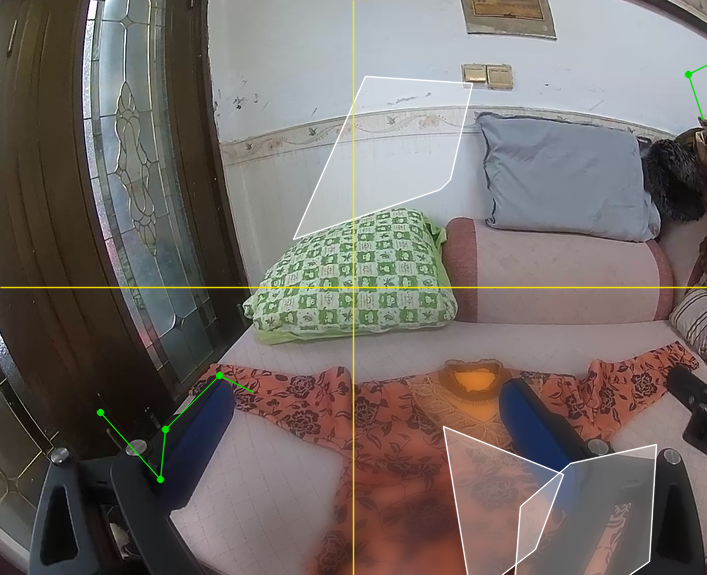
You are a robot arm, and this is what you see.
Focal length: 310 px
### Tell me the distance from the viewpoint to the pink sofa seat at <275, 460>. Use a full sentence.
In this image, the depth of the pink sofa seat at <275, 460> is roughly 48.1cm.

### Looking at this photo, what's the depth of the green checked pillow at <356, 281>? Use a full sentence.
Along the camera's viewing axis, the green checked pillow at <356, 281> is 79.5cm out.

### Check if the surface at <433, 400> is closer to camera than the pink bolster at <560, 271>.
yes

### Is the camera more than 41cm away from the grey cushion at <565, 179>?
yes

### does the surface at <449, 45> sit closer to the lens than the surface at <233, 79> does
yes

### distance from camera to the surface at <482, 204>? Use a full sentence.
The range from the camera to the surface at <482, 204> is 101.9cm.

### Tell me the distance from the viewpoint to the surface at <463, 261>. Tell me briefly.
The scene depth at the surface at <463, 261> is 88.8cm.

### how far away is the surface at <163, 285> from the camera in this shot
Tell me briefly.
Measured from the camera, the surface at <163, 285> is 90.4cm away.

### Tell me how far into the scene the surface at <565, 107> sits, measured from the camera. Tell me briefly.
The surface at <565, 107> lies at roughly 77.0cm from the camera.

